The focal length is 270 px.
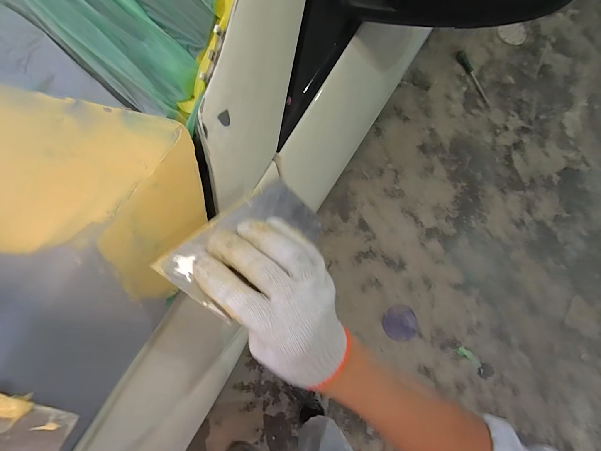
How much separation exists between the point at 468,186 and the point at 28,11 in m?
1.418

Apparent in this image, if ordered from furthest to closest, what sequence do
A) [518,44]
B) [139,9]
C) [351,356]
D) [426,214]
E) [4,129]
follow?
1. [518,44]
2. [426,214]
3. [351,356]
4. [139,9]
5. [4,129]

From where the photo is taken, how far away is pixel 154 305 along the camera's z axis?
0.270 m

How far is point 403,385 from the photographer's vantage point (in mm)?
1070

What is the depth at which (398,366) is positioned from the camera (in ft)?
3.568

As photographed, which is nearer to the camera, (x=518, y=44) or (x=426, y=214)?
(x=426, y=214)

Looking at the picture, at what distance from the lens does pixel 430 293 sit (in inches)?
45.25

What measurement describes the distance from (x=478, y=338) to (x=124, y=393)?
1.291 metres

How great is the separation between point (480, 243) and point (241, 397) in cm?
118.9

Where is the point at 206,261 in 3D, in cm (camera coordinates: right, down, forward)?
(-7.2, 2.7, 21.1)

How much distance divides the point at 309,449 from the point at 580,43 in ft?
7.291

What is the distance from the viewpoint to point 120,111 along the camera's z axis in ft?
0.775

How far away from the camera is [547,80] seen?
51.47 inches

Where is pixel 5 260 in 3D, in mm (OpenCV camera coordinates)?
(-225, 27, 208)

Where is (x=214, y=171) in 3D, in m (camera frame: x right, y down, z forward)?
(-0.086, -0.054, 0.273)

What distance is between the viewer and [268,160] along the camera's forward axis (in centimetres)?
32.2

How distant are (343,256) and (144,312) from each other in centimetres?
93.6

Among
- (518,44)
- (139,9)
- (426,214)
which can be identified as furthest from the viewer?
(518,44)

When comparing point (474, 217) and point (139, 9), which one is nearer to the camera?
point (139, 9)

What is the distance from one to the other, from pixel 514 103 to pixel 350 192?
0.932 meters

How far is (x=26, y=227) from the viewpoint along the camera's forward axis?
0.212 meters

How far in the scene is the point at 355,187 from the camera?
3.936 feet

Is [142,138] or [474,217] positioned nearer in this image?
[142,138]
